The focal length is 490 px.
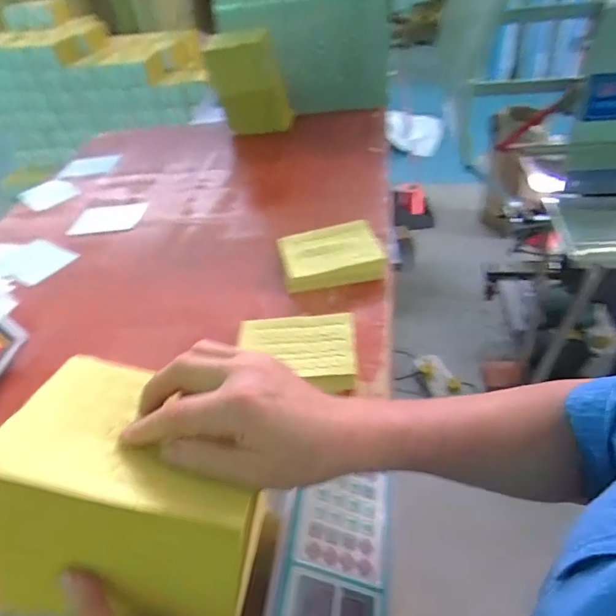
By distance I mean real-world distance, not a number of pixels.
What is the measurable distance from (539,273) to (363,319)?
53.93 inches

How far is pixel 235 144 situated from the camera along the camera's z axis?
1.189m

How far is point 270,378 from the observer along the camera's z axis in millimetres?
310

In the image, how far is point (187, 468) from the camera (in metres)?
0.293

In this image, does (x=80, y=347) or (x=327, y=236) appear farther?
(x=327, y=236)

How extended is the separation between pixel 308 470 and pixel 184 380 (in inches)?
3.78

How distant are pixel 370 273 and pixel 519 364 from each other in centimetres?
96.5

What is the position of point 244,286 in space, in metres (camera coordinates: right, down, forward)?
(-0.109, -0.037, 0.835)

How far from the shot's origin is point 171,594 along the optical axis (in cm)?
31.0

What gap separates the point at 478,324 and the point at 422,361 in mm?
420

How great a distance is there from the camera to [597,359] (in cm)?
140.2

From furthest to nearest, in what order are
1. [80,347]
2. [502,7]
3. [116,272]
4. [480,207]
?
[480,207]
[502,7]
[116,272]
[80,347]

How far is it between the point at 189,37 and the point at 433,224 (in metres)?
1.410

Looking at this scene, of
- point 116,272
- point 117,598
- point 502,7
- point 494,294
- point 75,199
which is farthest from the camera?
point 494,294

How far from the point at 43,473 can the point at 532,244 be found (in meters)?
1.864

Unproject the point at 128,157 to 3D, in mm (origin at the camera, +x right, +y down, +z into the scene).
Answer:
(-541, -454, 1461)

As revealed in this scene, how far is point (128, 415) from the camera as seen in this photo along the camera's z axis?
1.111 feet

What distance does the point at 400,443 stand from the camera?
1.078 feet

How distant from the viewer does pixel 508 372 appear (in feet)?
5.059

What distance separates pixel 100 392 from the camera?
34.6cm

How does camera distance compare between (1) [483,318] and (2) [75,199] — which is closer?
(2) [75,199]

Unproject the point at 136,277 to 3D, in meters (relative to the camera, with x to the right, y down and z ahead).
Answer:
(-0.293, -0.052, 0.830)

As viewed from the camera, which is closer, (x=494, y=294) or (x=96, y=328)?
(x=96, y=328)
